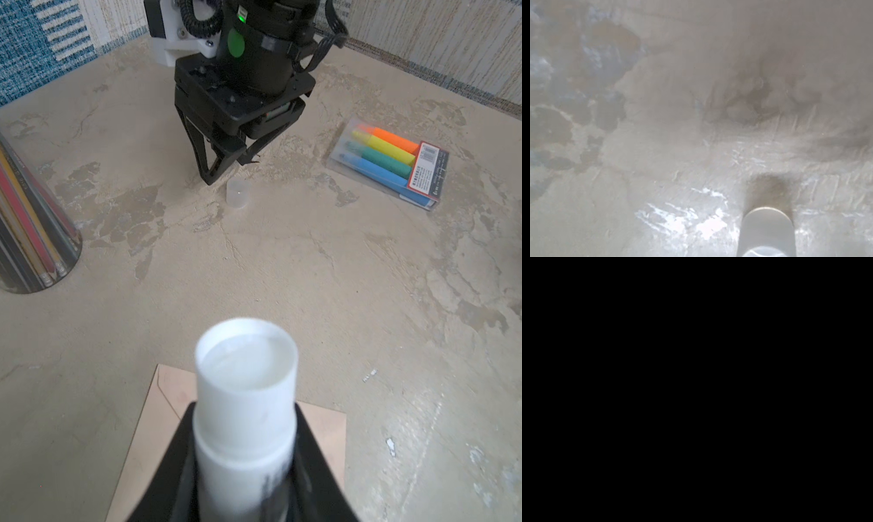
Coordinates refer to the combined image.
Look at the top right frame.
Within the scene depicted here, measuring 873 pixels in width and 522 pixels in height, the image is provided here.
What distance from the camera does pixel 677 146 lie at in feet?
0.45

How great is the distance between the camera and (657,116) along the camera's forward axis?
0.13 m

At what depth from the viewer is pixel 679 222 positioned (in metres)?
0.15

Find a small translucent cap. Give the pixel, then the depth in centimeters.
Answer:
(766, 254), 11.1 centimeters

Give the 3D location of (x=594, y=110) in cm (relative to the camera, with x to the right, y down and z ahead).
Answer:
(-4.9, -0.8, 14.1)

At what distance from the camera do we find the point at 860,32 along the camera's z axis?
0.10 m

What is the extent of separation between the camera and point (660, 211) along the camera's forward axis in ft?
0.48

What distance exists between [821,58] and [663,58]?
6.5 cm

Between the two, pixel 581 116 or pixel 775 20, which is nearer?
pixel 775 20

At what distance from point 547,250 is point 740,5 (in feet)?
0.52

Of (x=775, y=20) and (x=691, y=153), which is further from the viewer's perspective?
(x=691, y=153)

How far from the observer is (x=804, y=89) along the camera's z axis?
0.12 meters

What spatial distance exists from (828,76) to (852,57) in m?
0.01

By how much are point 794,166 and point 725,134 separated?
0.109 ft

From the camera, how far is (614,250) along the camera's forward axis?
0.530 feet

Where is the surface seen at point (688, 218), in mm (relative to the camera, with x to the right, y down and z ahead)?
(-6, 41, 145)

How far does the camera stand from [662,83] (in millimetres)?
129

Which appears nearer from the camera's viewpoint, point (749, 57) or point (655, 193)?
point (749, 57)
